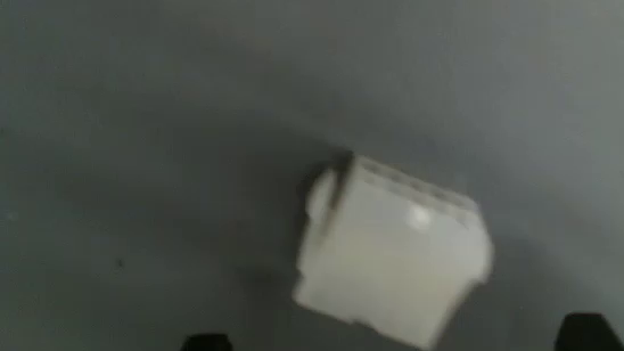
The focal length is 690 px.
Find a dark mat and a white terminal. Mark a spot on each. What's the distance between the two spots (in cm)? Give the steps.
Dark mat: pixel (456, 8), depth ≈ 10.9 cm
White terminal: pixel (393, 264), depth ≈ 11.5 cm
Offset across the image ≈ 4.3 cm
Depth offset = 11.5 - 10.9 = 0.6 cm
Total distance = √(offset across the image² + depth offset²) = √(4.3² + 0.6²) = 4.3 cm
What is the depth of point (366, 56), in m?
0.112
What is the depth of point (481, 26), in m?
0.110
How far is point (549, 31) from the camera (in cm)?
11.1
